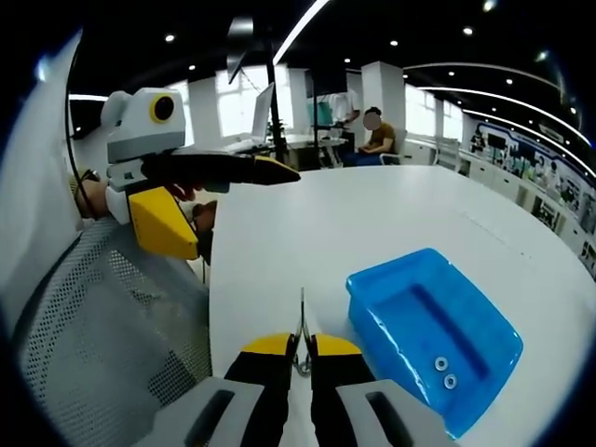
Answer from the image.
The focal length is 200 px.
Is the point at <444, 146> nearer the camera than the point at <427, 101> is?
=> yes
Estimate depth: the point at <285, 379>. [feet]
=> 0.2 ft
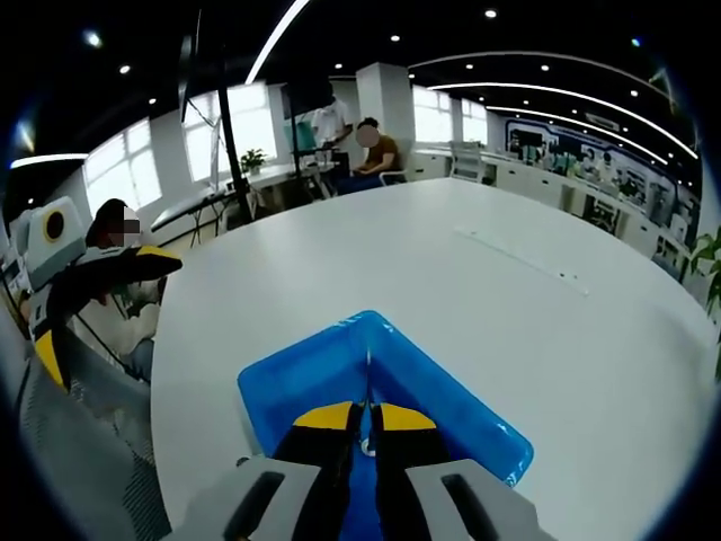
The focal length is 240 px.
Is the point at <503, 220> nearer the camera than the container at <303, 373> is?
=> no
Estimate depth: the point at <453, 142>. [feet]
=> 7.5 ft
